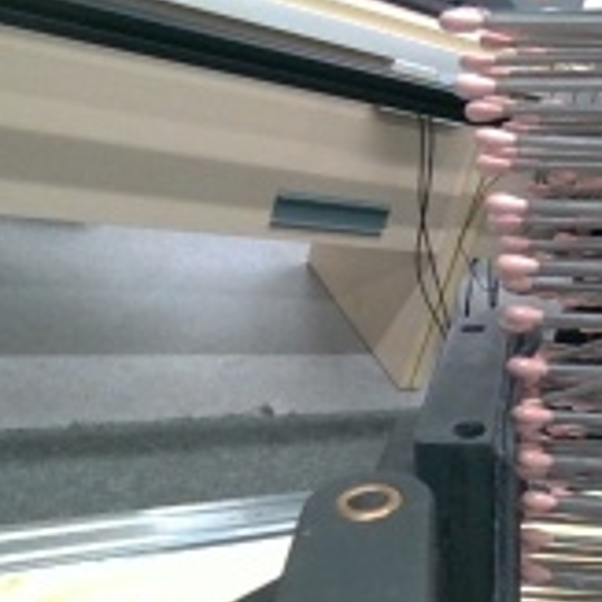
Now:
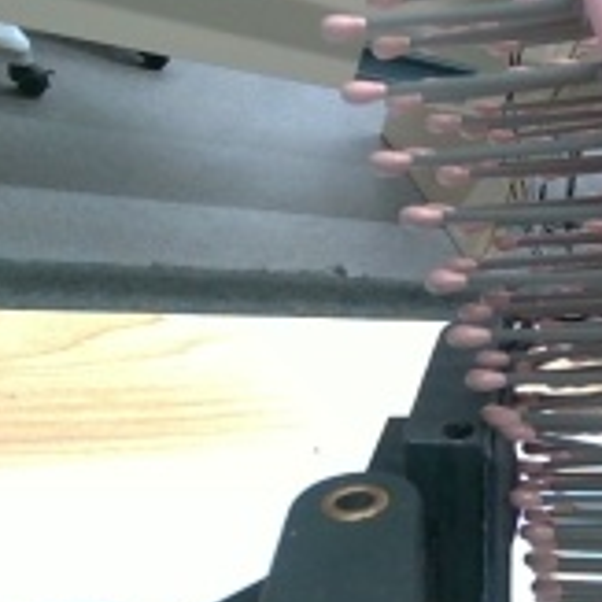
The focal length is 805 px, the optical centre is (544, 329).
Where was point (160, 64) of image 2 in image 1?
[80, 224]
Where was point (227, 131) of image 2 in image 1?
[149, 276]
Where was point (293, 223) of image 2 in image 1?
[218, 365]
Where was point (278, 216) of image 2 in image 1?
[203, 359]
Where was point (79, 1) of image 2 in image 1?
out of view
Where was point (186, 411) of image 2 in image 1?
out of view
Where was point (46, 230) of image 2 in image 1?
out of view
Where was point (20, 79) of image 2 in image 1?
out of view
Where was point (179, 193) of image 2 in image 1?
[99, 346]
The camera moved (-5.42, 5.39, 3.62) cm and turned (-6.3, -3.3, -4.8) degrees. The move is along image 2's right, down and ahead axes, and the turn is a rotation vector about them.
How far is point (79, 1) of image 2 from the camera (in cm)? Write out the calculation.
Match in image 1: out of view, so can't triangulate
Depth by eye ≈ 108.8 cm
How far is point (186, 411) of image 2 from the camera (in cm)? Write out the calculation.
Match in image 1: out of view, so can't triangulate
Depth by eye ≈ 27.6 cm
